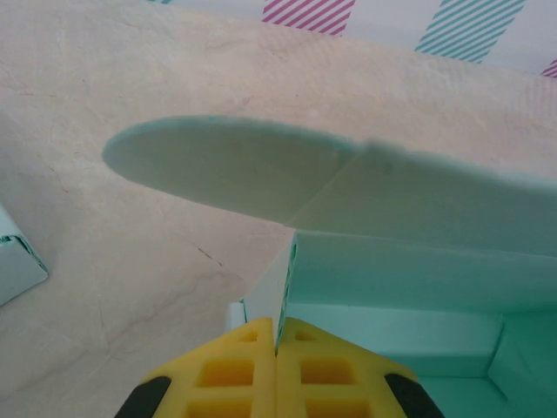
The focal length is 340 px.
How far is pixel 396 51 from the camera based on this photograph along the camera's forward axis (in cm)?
36.0

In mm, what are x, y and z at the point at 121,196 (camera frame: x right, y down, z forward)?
(-93, -8, 207)

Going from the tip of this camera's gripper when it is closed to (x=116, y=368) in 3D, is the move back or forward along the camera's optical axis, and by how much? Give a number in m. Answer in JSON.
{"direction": "forward", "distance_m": 0.067}

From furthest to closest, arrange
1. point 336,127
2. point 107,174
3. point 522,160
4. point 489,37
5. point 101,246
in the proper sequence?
point 489,37
point 522,160
point 336,127
point 107,174
point 101,246

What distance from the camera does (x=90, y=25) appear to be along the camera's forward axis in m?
0.285

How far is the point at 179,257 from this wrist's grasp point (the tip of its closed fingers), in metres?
0.116

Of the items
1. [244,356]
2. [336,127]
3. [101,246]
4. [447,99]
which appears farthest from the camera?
[447,99]

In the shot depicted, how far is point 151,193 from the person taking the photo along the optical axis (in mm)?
212

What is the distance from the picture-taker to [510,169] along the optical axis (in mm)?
296

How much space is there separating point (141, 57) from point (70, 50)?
0.171 feet

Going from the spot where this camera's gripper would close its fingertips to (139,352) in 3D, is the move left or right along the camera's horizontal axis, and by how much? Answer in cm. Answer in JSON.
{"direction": "left", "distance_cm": 6.6}

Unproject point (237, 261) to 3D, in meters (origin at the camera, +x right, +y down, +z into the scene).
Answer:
(-0.021, 0.030, 0.200)

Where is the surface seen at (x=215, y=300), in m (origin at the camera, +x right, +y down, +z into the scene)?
(-0.032, 0.049, 0.186)

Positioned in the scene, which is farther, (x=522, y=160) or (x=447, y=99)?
(x=447, y=99)

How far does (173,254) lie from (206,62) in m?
0.179

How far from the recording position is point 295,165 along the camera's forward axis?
0.208ft

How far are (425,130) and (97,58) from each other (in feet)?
0.915

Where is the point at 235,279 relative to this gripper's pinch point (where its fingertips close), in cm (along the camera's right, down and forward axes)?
(-2.2, 0.4, 10.1)

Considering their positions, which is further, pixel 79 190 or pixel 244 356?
pixel 79 190

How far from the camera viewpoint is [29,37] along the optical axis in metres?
0.263

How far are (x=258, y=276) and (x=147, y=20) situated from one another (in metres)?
0.257

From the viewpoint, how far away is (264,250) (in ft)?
0.680

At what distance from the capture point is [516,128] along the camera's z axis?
331 mm

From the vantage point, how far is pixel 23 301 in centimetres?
16.6

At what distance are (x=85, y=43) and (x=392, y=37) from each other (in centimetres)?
30.1

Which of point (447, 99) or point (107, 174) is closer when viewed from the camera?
point (107, 174)

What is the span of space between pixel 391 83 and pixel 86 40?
27.1 cm
